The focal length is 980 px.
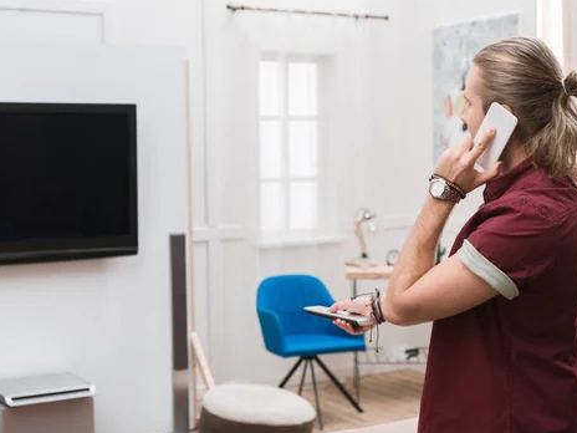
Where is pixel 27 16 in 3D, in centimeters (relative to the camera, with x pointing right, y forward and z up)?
(-142, 533, 109)

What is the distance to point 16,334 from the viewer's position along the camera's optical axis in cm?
487

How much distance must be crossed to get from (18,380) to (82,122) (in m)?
1.32

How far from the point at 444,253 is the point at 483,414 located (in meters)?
4.57

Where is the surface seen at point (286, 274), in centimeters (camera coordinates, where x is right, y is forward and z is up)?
(-1, 613, -36)

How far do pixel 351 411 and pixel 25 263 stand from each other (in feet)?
7.02

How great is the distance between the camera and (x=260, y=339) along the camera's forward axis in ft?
20.3

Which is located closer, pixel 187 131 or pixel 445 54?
pixel 187 131

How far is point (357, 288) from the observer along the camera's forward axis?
259 inches

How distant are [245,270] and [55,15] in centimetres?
186

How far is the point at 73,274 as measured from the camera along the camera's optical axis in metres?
5.01

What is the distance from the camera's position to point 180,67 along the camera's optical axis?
5232 mm

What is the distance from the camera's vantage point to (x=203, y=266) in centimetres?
597

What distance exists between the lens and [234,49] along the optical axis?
5.90 metres

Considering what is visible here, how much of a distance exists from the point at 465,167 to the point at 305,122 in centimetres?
460

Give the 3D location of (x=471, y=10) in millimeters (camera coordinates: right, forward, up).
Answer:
(1178, 6278, 1322)

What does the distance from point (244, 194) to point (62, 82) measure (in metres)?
1.45

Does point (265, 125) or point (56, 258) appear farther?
point (265, 125)

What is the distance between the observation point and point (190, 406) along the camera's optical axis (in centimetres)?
540

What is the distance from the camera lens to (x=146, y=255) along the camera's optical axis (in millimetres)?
5191

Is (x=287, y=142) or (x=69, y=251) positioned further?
(x=287, y=142)
